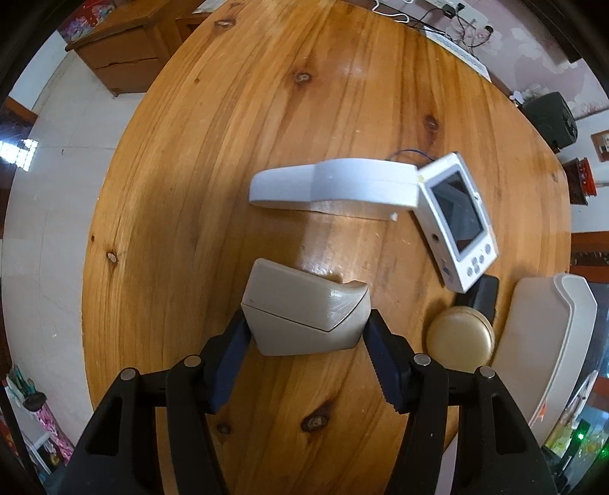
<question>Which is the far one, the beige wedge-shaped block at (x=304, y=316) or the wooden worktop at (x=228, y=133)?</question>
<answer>The wooden worktop sits farther back.</answer>
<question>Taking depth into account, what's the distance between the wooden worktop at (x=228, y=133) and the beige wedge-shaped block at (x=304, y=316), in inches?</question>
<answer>About 4.8 in.</answer>
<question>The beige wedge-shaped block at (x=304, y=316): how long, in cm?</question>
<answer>My estimate is 5.8 cm.</answer>
